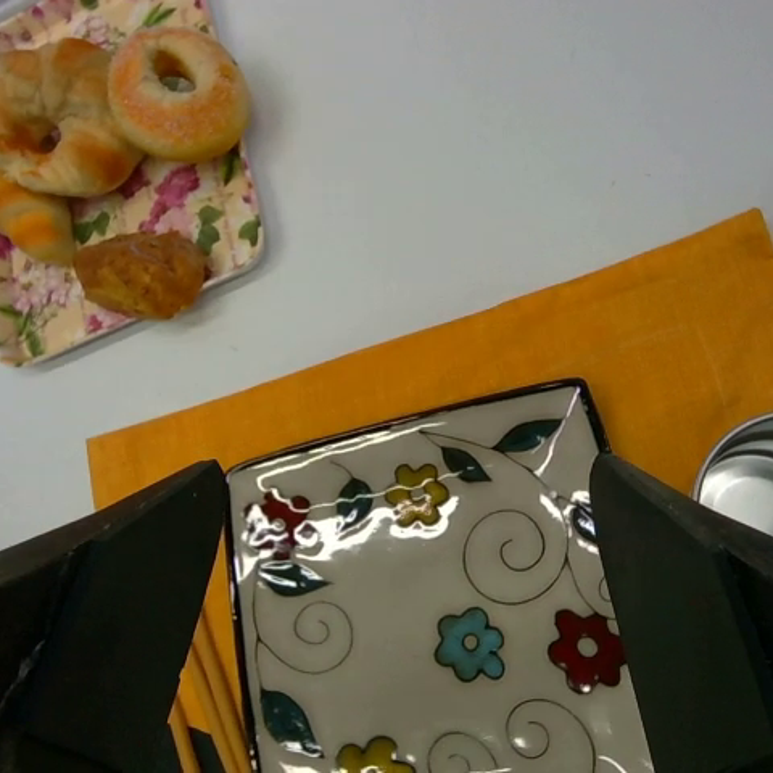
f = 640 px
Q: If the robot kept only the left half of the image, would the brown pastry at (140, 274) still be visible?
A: yes
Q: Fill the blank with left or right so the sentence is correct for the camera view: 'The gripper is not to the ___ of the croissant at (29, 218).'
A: left
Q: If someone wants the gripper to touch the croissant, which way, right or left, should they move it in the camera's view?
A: left
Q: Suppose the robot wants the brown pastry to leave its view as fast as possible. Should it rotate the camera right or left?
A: right
